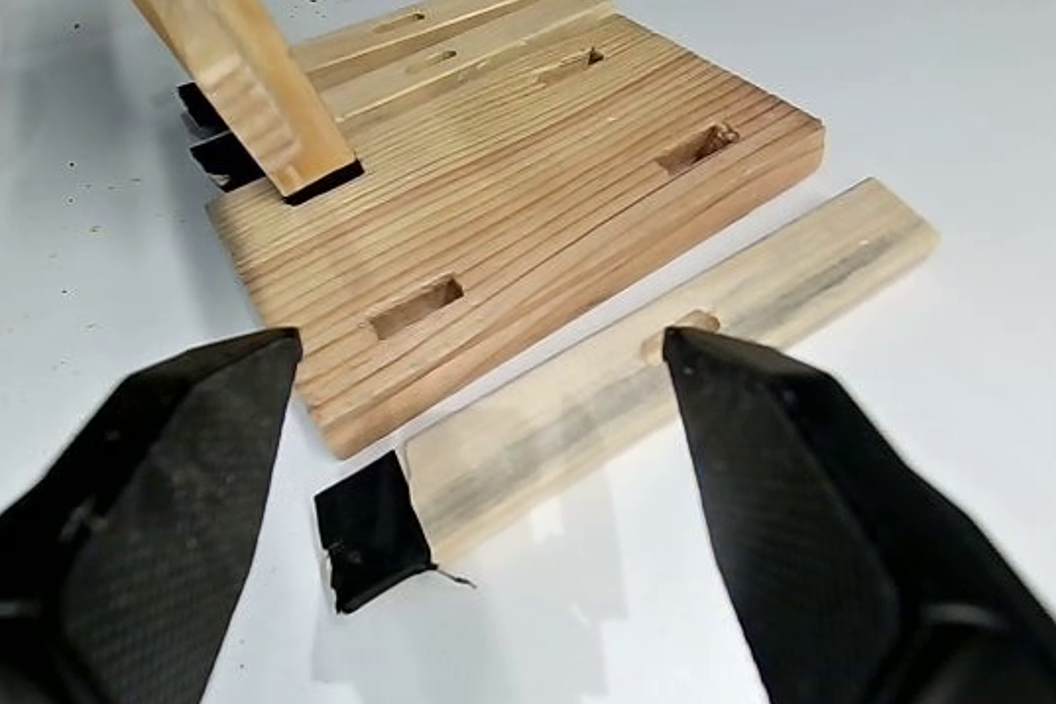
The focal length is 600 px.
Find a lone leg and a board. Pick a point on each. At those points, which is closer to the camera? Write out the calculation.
Lone leg: pixel (581, 423), depth ≈ 17.3 cm
Board: pixel (537, 185), depth ≈ 22.8 cm
Compare the depths: 17.3 < 22.8
Closer to the camera: lone leg
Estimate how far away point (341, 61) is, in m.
0.302
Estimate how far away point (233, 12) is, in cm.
19.9
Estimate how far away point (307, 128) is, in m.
0.229
